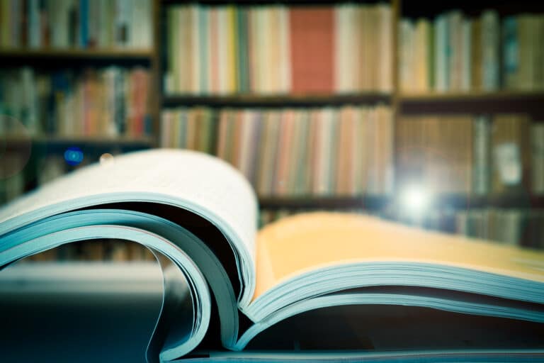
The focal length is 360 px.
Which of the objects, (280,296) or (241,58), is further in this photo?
(241,58)

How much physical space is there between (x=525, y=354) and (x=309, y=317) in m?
0.17

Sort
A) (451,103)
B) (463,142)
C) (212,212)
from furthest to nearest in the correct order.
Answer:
(451,103) → (463,142) → (212,212)

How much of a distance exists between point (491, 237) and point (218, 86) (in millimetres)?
1042

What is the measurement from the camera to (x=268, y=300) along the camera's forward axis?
272 mm

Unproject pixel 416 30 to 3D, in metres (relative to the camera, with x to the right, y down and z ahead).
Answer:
(0.49, -0.51, 1.22)

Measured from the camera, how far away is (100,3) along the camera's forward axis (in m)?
1.20

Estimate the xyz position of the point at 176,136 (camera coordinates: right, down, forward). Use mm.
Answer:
(-321, -151, 1212)

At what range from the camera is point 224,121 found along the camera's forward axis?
1.20 metres

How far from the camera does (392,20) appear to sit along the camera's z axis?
1.20 m

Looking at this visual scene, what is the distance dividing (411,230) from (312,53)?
77 cm

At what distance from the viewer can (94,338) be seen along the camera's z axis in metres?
0.29

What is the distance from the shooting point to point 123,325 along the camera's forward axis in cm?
31

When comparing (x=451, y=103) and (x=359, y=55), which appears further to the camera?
(x=451, y=103)

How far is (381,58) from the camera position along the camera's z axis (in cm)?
121

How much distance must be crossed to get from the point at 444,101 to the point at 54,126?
56.4 inches

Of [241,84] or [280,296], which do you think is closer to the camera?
[280,296]

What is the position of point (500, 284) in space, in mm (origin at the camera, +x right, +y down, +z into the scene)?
(173, 78, 274)

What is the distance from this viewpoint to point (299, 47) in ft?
3.96

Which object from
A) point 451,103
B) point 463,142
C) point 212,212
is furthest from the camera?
point 451,103

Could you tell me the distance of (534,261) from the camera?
381mm

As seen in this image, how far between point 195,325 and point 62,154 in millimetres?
1246

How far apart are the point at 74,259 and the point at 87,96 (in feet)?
1.86
